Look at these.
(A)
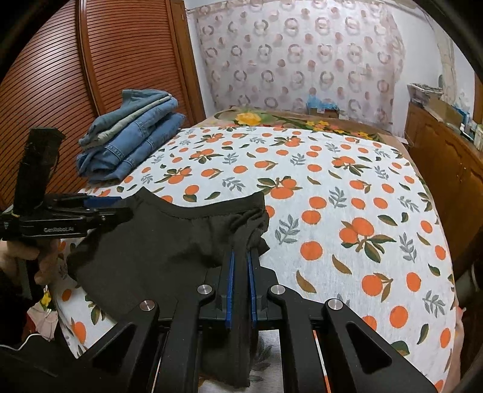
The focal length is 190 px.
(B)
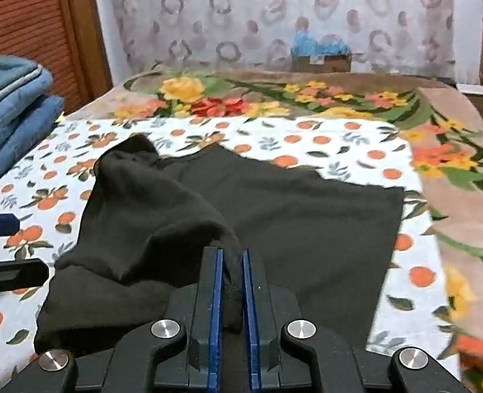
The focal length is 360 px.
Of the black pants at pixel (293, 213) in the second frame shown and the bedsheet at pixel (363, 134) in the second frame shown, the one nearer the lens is the black pants.
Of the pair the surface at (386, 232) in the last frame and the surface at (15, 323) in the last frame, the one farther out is the surface at (386, 232) in the last frame.
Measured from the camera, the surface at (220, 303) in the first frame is 71 mm away.
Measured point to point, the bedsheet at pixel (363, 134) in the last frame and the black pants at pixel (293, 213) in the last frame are 177 mm apart.
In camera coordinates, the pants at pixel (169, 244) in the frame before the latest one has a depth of 169 mm.
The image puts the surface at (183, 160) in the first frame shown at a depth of 326 mm.
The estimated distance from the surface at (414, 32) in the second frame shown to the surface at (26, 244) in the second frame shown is 2093 mm.
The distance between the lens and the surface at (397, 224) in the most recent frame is 292 mm.
